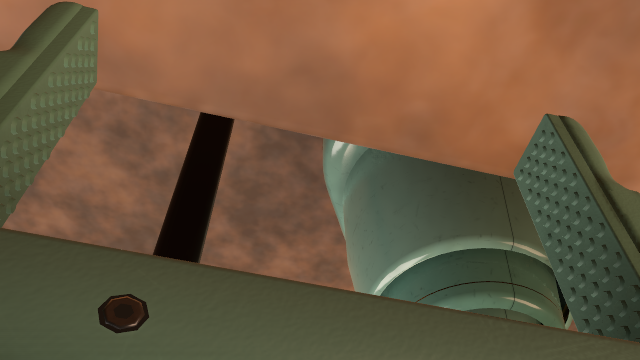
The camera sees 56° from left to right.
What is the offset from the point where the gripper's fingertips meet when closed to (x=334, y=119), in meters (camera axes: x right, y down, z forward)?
(0.007, -0.011, 0.161)

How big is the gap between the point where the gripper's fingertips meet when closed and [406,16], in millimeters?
144

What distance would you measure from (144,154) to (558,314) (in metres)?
0.944

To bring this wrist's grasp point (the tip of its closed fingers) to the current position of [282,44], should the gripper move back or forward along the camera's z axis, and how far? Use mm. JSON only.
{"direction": "forward", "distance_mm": 136}

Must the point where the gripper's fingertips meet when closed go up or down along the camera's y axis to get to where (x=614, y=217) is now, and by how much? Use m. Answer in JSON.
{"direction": "down", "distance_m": 0.028}

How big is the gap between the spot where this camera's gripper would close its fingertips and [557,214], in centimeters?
6.2

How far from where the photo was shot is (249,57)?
292 millimetres

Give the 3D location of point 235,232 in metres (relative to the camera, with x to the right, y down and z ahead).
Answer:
(-0.212, 0.132, 1.504)

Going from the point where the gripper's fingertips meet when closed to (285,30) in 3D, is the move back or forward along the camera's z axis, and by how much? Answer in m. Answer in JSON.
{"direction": "forward", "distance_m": 0.132}

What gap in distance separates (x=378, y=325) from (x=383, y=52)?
238mm

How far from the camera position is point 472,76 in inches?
11.65

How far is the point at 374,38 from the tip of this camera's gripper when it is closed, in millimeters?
143

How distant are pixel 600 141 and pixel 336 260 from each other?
1.266 m

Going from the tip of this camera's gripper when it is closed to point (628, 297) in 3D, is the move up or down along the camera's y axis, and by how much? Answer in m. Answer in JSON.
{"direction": "down", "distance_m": 0.042}

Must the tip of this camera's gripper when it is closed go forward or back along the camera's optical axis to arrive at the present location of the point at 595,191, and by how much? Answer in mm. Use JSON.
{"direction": "back", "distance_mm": 24}

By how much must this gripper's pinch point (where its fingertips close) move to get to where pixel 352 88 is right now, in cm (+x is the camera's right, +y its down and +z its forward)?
(1.5, -2.5, 15.0)

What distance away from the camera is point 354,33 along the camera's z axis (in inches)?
11.16

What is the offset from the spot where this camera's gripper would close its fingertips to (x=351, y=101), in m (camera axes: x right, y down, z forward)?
(0.015, -0.019, 0.154)

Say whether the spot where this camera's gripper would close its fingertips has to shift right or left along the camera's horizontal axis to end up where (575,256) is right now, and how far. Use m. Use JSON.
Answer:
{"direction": "right", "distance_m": 0.053}

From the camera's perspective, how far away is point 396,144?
1.053 feet
